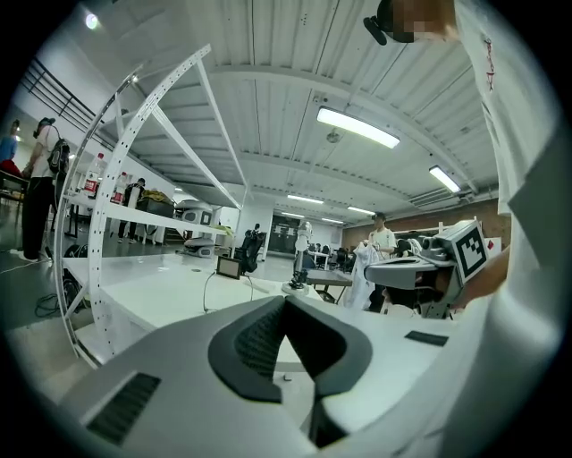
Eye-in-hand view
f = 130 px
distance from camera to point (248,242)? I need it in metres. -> approx. 3.22 m
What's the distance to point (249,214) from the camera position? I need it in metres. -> approx. 4.72 m
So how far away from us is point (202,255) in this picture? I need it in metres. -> approx. 1.55 m
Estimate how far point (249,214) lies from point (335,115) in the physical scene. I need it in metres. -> approx. 4.00 m
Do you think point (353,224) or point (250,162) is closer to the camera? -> point (250,162)
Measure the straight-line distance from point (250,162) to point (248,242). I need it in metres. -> approx. 2.04 m
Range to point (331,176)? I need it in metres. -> approx. 3.02 m
